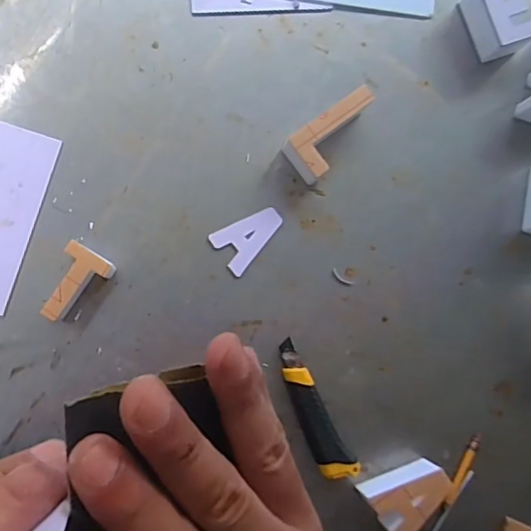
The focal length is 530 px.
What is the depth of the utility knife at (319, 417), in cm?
58.7
